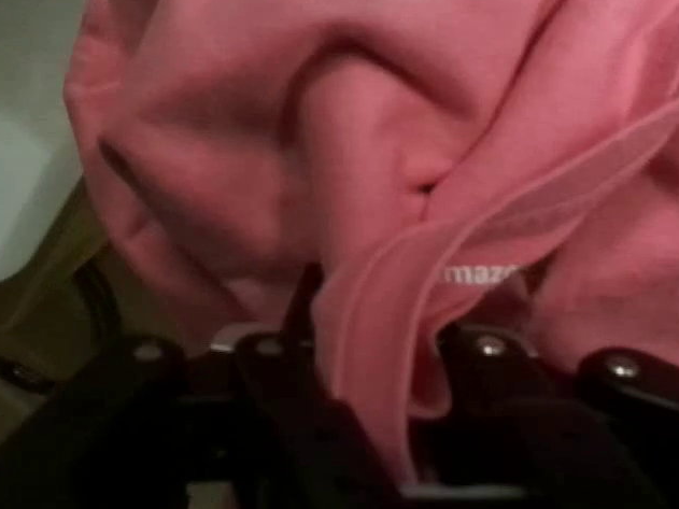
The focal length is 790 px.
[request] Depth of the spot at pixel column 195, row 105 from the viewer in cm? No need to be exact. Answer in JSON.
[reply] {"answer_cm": 15}
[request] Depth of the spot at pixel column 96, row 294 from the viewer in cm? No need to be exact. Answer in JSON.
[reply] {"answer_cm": 78}
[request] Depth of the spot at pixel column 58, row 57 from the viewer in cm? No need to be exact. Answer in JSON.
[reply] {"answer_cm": 38}
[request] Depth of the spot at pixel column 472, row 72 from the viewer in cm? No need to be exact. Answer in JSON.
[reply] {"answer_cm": 14}
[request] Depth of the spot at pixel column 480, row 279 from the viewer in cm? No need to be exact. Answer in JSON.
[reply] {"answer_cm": 14}
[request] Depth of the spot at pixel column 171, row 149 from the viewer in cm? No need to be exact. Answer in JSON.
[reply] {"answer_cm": 15}
